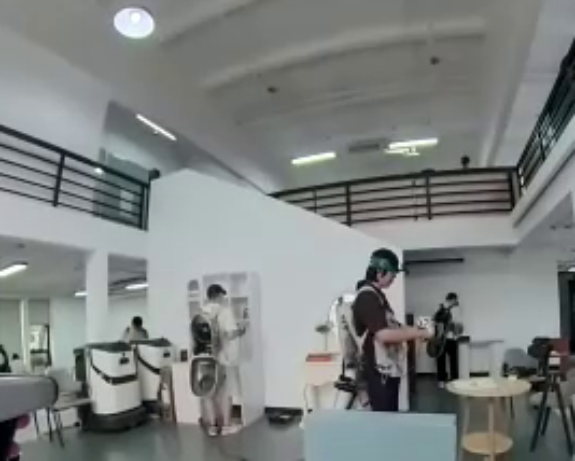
> Locate a panel with one point.
column 377, row 449
